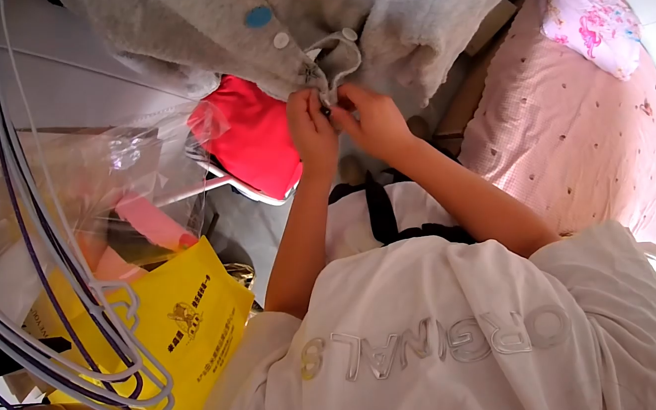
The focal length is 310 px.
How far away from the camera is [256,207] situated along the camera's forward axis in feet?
4.315

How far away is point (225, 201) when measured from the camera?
4.206ft

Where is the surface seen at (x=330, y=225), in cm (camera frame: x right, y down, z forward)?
(0.4, 3.0, 44.7)

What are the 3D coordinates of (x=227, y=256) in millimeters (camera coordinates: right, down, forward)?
(-449, 228, 1295)

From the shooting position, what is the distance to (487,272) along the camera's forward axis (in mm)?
192

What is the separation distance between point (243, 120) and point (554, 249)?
2.479ft

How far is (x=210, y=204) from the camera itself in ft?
4.133

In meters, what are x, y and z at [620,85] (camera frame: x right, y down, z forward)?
(0.997, -0.415, 0.623)

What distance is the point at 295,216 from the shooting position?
0.388 metres

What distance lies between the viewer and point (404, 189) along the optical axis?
0.434m

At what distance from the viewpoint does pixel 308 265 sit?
383 mm

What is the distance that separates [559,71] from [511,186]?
0.405m

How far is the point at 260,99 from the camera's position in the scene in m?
0.821

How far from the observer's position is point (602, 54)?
57.2 cm
